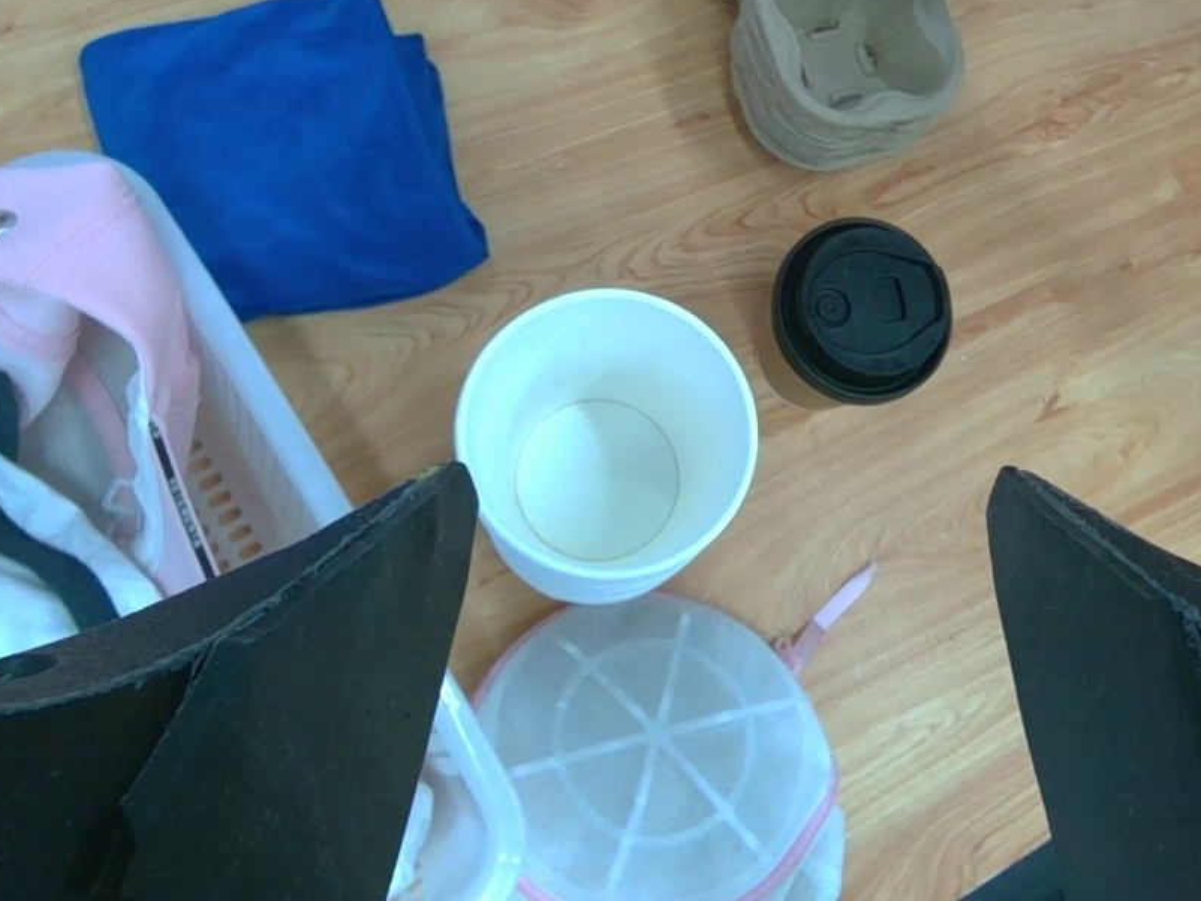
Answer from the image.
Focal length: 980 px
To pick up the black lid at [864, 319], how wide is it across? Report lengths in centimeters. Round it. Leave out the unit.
8
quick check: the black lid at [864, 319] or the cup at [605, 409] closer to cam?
cup
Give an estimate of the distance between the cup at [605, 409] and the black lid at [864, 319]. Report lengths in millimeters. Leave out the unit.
136
